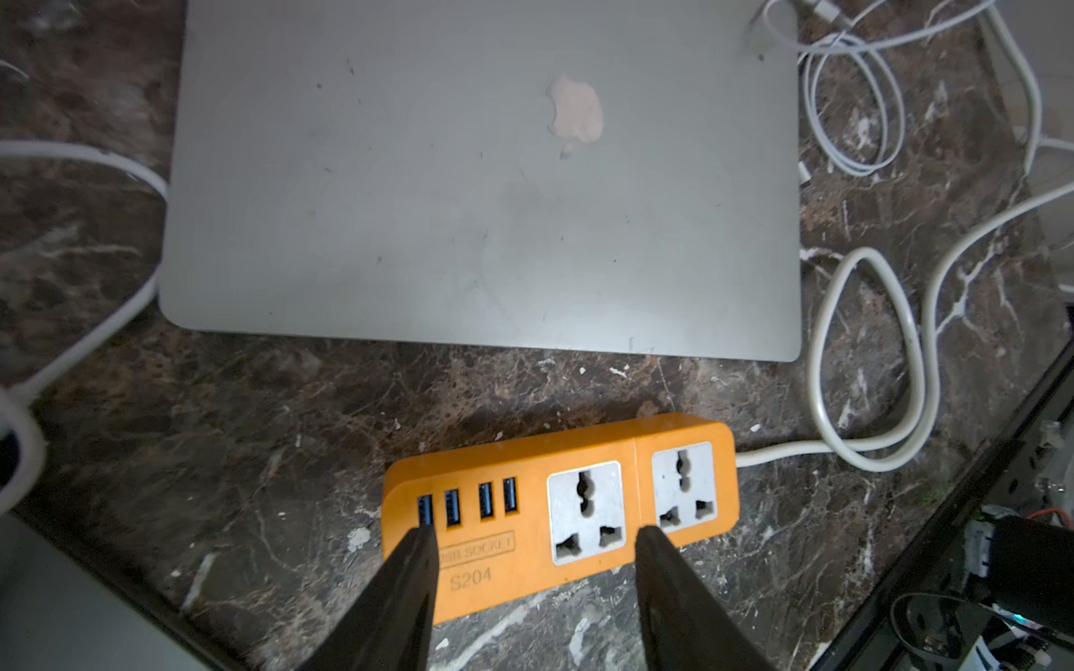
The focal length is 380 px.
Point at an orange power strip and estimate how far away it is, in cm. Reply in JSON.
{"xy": [590, 483], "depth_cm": 15.6}
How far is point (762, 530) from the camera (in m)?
0.224
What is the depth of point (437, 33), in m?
0.160
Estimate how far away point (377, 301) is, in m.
0.147
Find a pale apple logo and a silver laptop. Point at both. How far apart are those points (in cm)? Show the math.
Pale apple logo: at (579, 115), depth ≈ 18.1 cm
Silver laptop: at (512, 173), depth ≈ 16.8 cm
Offset across the image ≈ 4.5 cm
Depth offset = 18.1 − 16.8 = 1.3 cm
Total distance = √(offset across the image² + depth offset²) = √(4.5² + 1.3²) = 4.7 cm
